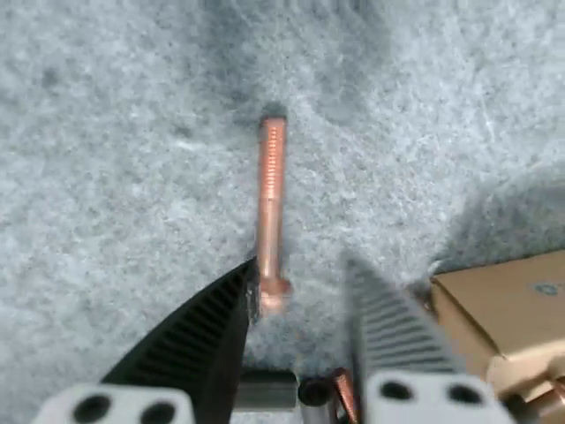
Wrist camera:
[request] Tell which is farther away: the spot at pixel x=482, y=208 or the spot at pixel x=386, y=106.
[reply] The spot at pixel x=482, y=208
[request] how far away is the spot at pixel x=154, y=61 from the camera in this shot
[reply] About 13.5 centimeters
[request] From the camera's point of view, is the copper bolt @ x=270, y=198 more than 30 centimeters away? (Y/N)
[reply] N
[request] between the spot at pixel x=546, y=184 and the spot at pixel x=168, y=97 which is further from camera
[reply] The spot at pixel x=546, y=184
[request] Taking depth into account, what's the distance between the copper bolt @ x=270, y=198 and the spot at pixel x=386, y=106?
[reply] About 5.6 centimeters
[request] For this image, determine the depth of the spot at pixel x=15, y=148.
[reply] About 14.0 centimeters
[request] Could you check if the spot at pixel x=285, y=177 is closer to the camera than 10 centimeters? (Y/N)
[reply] N
